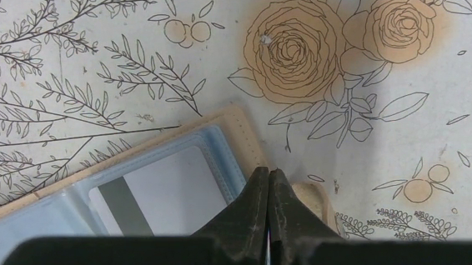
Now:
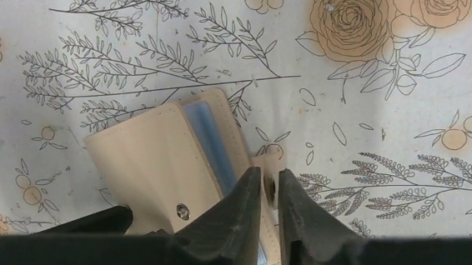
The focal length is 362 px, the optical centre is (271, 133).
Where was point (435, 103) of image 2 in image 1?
[395, 150]
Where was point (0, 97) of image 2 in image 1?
out of view
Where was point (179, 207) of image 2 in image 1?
out of view
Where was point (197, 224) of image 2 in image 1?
on the gripper
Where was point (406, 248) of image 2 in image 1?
on the gripper
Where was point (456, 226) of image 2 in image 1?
out of view
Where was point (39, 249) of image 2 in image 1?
on the gripper
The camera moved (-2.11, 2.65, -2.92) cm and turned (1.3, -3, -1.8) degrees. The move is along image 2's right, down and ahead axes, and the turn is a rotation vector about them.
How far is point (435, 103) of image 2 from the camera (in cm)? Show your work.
In image 1: (395, 150)
Lens distortion: small
With the camera's turn undone = (395, 150) rotated by (-1.3, 3, 1.8) degrees = (416, 163)
Disparity in y = 163 - 103 = 60 px
Pixels from centre = 163 - 133 = 30 px
Depth = (focal length · move down - pixels from centre · move ahead) / disparity = (362 · 2.65 - 30 · (-2.92)) / 60 = (959.3 - (-87.6)) / 60 = 1046.9 / 60 = 17.4 cm
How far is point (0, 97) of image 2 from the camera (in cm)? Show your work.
In image 1: out of view, so can't triangulate
Depth ≈ 20.6 cm
